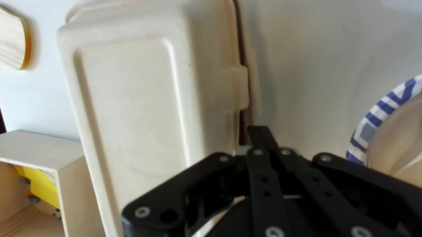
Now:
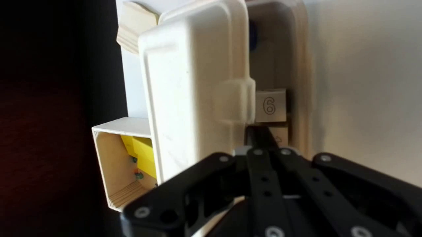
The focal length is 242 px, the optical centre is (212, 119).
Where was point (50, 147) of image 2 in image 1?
out of view
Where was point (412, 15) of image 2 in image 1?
[272, 23]
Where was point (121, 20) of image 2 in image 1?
out of view
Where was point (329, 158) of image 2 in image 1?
on the gripper
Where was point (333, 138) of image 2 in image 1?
hidden
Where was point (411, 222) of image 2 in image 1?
on the gripper
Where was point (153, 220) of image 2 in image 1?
on the gripper
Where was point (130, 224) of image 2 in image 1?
on the gripper
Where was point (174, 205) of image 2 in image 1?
on the gripper
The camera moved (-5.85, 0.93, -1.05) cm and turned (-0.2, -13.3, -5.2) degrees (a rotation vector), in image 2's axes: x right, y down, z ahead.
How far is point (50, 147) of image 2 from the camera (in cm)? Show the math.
In image 1: out of view, so can't triangulate
Estimated depth ≈ 80.6 cm
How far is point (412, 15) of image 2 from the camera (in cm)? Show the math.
In image 1: (272, 23)
Lens distortion: small
Without the rotation = (272, 23) rotated by (0.2, 13.3, 5.2) degrees = (346, 22)
Parallax in x = 346 - 412 = -66 px
Pixels from centre = 346 - 212 = 134 px
Depth = (focal length × move right - pixels from centre × move ahead) / parallax = (242 × (-5.85) - 134 × (-1.05)) / (-66) = (-1415.7 - (-140.7)) / (-66) = -1275 / (-66) = 19.3 cm
